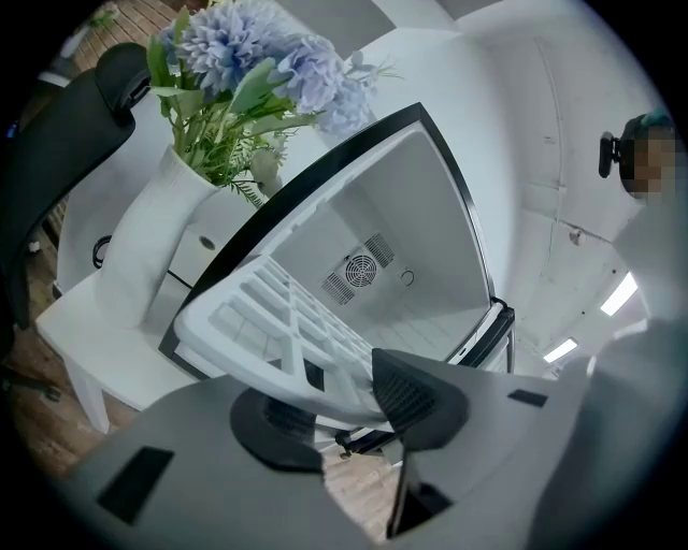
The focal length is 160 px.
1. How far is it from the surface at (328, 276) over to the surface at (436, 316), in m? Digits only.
0.270
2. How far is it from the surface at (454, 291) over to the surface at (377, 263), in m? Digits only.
0.194
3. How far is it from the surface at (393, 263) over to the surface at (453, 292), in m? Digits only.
0.160
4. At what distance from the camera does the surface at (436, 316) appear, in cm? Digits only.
34.0
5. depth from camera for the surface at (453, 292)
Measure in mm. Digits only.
338
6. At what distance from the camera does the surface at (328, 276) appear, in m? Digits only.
0.370
